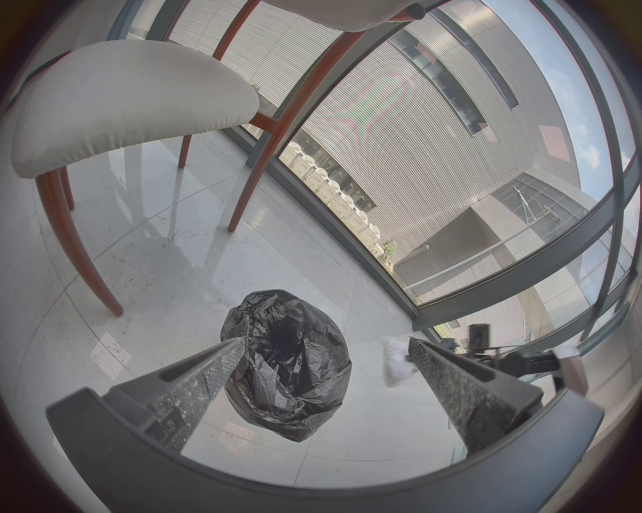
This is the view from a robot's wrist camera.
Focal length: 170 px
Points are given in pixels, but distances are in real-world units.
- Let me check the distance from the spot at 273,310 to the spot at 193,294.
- 11.2 inches
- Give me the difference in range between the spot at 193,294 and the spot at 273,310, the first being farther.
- 4.3 inches
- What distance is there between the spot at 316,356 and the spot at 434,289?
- 41.4 inches
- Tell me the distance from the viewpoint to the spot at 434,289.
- 40.7 inches
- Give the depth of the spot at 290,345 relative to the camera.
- 12.0 inches
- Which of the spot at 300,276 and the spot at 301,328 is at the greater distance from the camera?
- the spot at 300,276
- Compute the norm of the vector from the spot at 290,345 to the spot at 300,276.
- 16.4 inches
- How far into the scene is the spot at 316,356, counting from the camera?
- 12.7 inches
